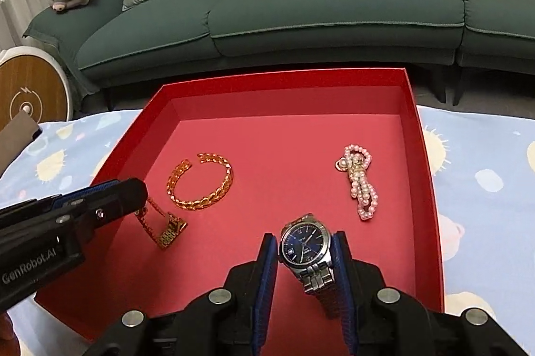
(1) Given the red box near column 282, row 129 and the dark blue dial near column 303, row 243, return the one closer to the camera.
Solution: dark blue dial
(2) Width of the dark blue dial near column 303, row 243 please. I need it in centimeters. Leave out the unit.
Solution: 1.9
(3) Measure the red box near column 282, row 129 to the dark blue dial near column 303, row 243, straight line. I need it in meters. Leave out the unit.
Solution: 0.163
